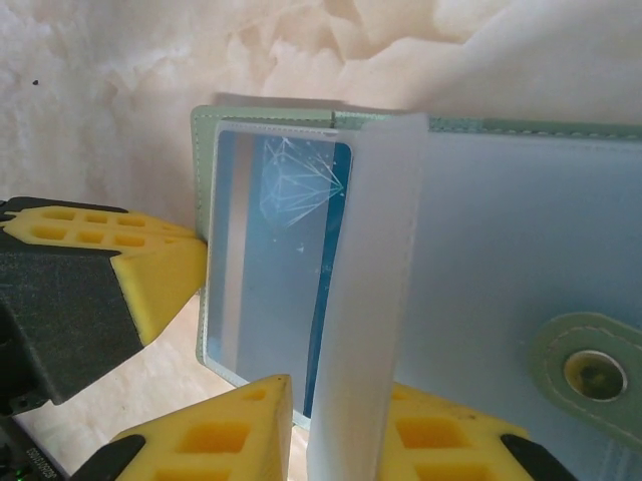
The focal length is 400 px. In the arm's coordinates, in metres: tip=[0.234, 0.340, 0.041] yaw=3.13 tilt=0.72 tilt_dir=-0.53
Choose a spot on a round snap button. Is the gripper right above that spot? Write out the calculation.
Round snap button: pixel (593, 372)
Going straight down, the gripper lands at: (386, 352)
Error right in the image ≈ 0.052 m
Error up in the image ≈ 0.013 m, ignoring height (the point only appears below the landing spot because of the viewpoint)
Image right, in the arm's axes = (cos(yaw), sin(yaw)) = (cos(3.13), sin(3.13)) = (-1.000, 0.012)
Image up, in the arm's axes = (-sin(yaw), cos(yaw)) = (-0.012, -1.000)
Move = error right × image right + error up × image up = 0.052 × (-1.000, 0.012) + 0.013 × (-0.012, -1.000) = (-0.052, -0.012) m
Target = tip + move = (0.234, 0.340) + (-0.052, -0.012) = (0.182, 0.328) m
Distance to move = √((-0.052)² + (-0.012)²) = 0.053 m
Lined up (within 0.02 m)? 0.053 ≥ 0.02, so no
